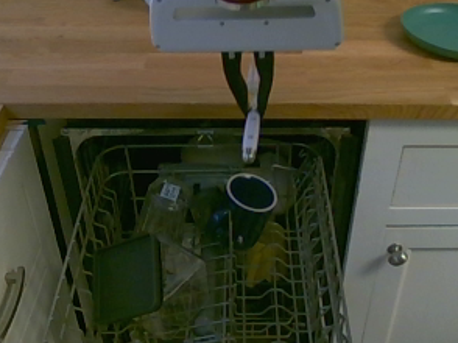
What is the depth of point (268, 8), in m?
0.616
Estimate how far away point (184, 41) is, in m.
0.652
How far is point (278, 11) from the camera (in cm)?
61.7
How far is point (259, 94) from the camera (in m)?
0.698
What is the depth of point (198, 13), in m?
0.629
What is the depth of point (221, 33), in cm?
64.0
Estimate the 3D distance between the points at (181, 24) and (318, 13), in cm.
14.0
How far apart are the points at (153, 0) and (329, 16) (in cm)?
17.6
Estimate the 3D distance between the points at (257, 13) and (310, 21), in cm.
5.3
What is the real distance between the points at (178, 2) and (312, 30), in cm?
13.7
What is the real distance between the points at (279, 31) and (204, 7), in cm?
7.9
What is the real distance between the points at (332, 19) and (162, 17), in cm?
17.2
